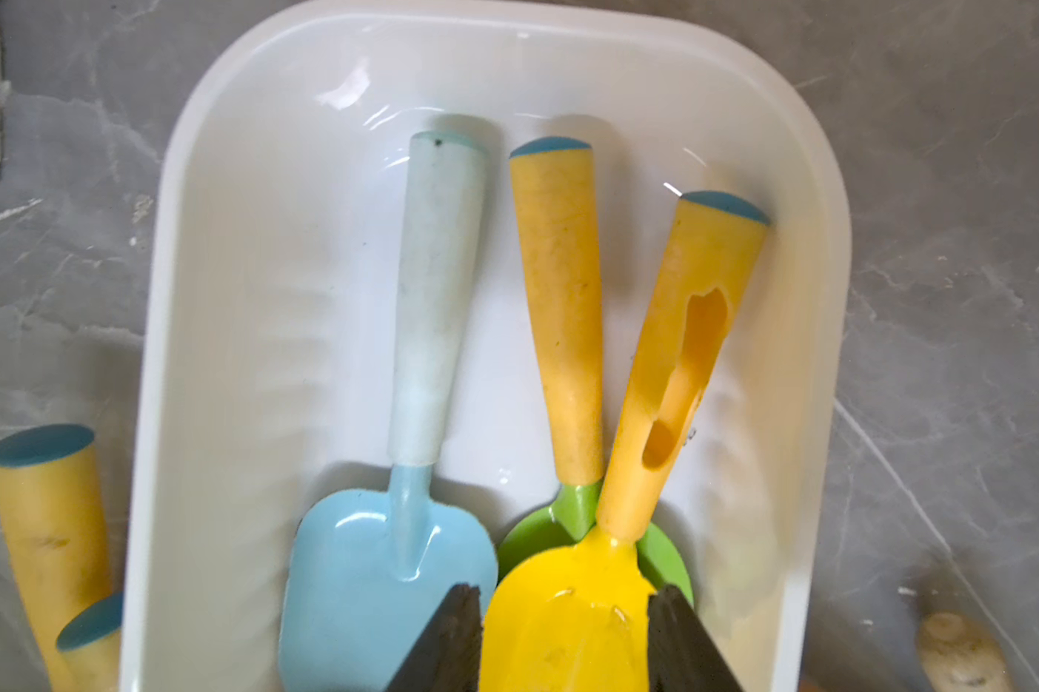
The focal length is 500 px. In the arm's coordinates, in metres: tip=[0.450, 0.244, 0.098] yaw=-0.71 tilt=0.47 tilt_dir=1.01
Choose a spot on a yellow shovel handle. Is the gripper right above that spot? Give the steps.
Yellow shovel handle: pixel (720, 224)
Going straight down, the gripper lands at: (567, 487)
Error right in the picture ≈ 0.041 m
Error up in the picture ≈ 0.076 m
Picture right, in the arm's axes = (cos(yaw), sin(yaw)) = (cos(-0.71), sin(-0.71)) = (0.758, -0.652)
Picture up, in the arm's axes = (-sin(yaw), cos(yaw)) = (0.652, 0.758)
Move = error right × picture right + error up × picture up = 0.041 × (0.758, -0.652) + 0.076 × (0.652, 0.758) = (0.081, 0.031) m
Goal = tip + move = (0.450, 0.244) + (0.081, 0.031) = (0.531, 0.275) m
Distance to move = √(0.081² + 0.031²) = 0.087 m
Lined up (within 0.02 m)? 0.087 ≥ 0.02, so no
